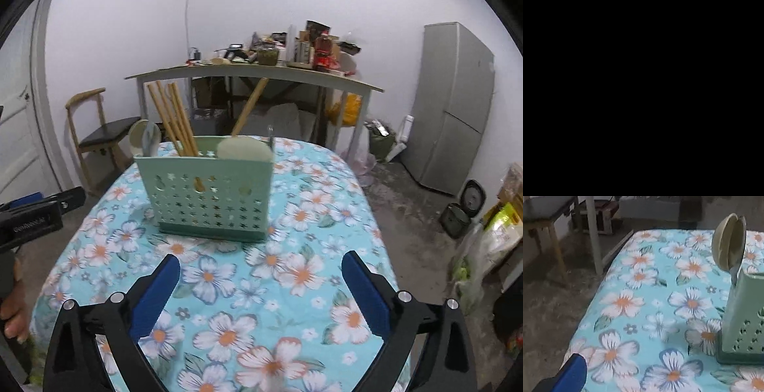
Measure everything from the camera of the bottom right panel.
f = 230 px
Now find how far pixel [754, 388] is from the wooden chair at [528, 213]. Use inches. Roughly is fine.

44 in

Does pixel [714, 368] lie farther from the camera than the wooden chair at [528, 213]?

no

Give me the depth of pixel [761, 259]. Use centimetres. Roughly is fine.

43 cm

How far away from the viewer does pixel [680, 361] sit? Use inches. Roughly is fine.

11 in

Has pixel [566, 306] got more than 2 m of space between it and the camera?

no

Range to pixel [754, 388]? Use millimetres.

231 mm

